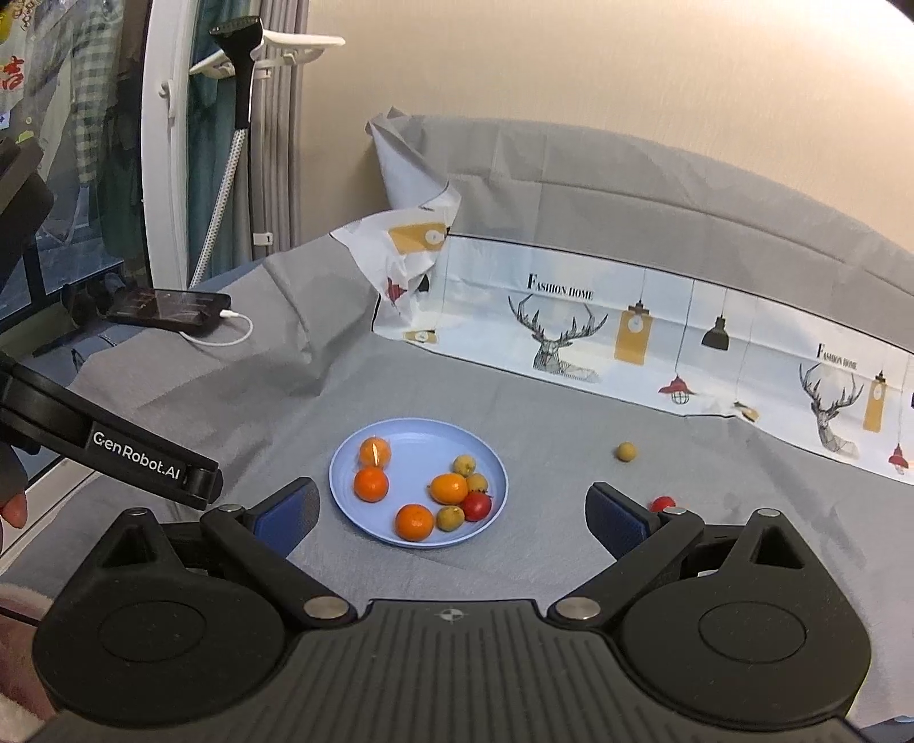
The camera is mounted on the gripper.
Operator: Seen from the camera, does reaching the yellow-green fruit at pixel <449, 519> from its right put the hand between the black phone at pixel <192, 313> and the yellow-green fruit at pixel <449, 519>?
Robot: no
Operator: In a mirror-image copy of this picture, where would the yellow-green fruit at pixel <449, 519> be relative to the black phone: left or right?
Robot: left
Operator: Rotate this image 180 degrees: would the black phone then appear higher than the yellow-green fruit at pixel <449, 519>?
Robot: no
